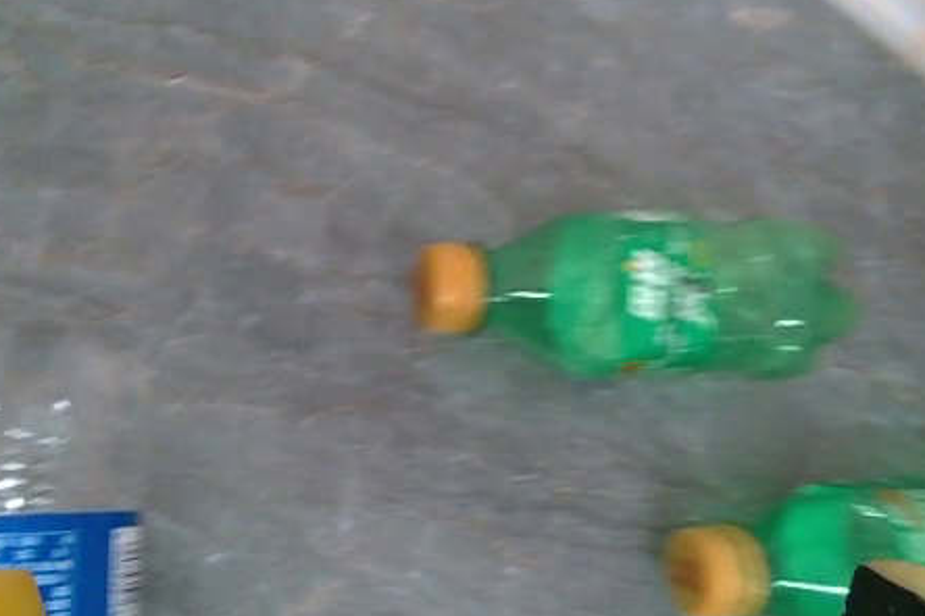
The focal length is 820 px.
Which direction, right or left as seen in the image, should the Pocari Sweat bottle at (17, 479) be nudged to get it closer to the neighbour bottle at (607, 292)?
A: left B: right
B
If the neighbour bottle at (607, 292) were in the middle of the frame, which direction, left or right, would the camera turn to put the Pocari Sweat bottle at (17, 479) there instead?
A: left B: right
A
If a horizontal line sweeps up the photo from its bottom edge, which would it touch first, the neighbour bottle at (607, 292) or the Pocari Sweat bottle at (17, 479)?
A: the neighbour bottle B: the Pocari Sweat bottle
B
